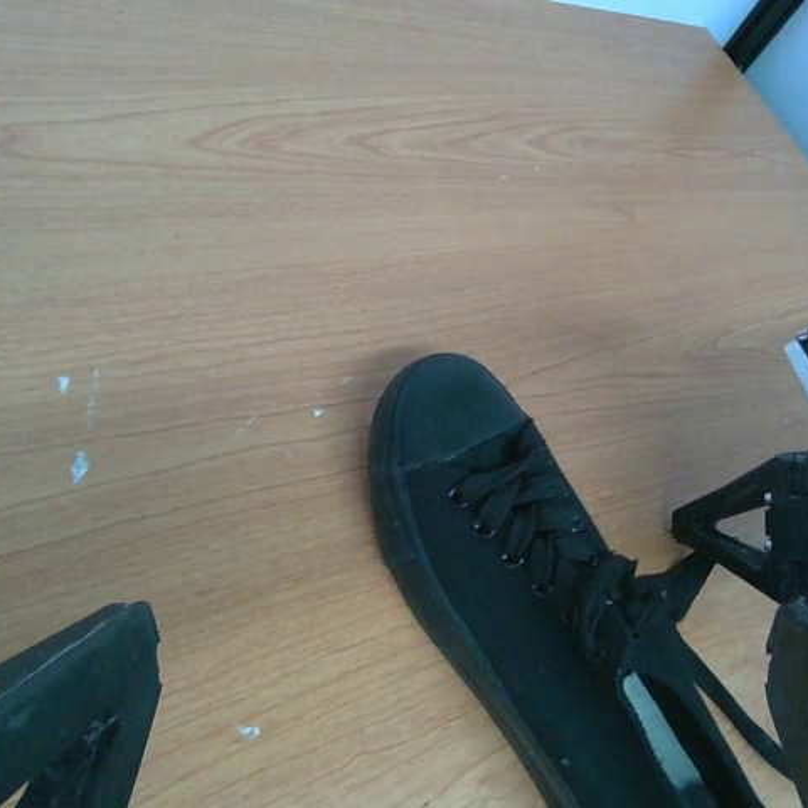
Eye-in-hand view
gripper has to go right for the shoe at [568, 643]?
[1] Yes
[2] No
1
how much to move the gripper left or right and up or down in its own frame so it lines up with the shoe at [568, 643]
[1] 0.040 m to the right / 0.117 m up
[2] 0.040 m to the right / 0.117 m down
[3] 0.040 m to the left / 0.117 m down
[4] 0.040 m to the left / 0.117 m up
2
